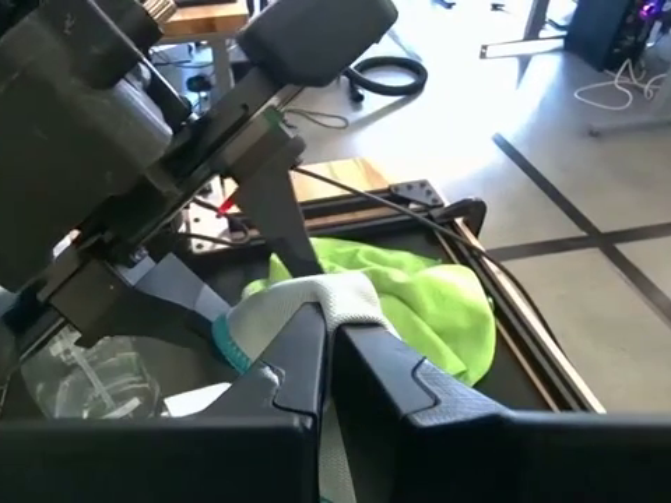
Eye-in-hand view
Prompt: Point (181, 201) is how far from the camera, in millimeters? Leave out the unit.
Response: 156

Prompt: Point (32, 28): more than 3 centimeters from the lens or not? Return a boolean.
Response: True

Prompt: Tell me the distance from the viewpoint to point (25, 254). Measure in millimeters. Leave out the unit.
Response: 97

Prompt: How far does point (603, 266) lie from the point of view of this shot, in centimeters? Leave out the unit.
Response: 179.4

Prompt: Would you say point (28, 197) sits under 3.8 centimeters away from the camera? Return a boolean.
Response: False

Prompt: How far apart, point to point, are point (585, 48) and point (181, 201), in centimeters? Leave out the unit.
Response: 380.6

